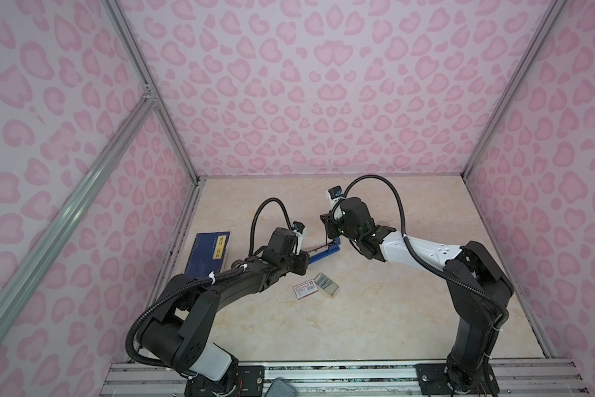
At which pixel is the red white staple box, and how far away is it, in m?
(302, 290), 0.899 m
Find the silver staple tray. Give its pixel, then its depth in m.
(321, 279), 0.927 m
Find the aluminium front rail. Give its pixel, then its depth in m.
(555, 378), 0.769 m
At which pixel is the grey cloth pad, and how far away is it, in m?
(279, 391), 0.705 m
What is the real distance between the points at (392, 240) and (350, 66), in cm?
58.6
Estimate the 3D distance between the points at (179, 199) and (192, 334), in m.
0.843
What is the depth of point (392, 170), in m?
1.252
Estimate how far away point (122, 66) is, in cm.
82.1
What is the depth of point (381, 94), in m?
0.991
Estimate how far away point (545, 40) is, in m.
0.823
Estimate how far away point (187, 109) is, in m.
1.006
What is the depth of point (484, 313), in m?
0.479
